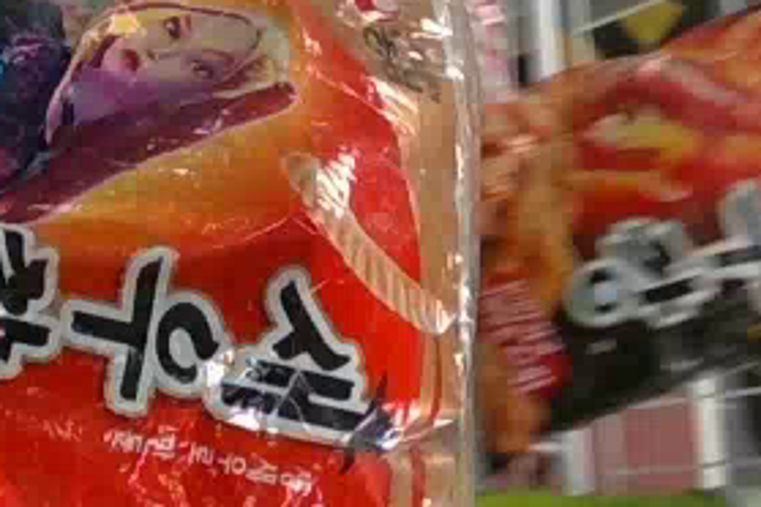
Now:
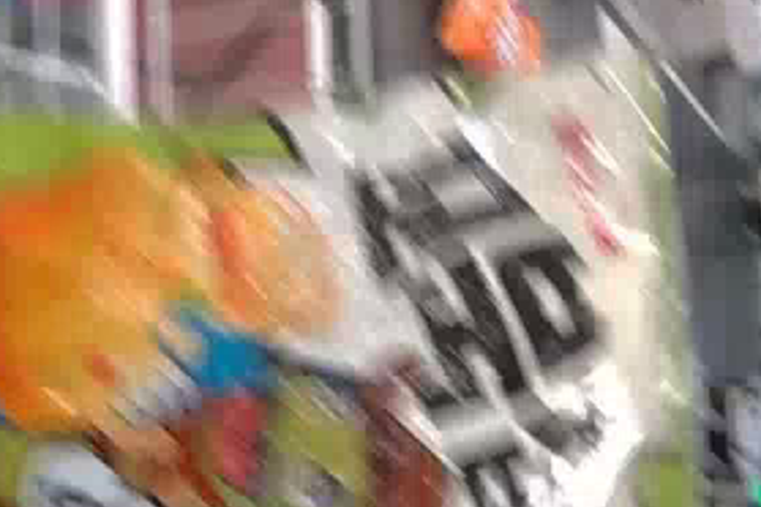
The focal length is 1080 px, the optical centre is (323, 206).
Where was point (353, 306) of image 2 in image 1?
out of view
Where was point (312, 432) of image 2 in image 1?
out of view
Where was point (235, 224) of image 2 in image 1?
out of view
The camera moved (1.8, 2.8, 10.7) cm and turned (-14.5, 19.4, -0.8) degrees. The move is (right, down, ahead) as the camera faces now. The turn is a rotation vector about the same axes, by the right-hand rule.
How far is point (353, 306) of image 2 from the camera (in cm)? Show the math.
Match in image 1: out of view, so can't triangulate
Depth ≈ 27.6 cm
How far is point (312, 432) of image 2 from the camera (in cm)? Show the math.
Match in image 1: out of view, so can't triangulate
Depth ≈ 26.3 cm
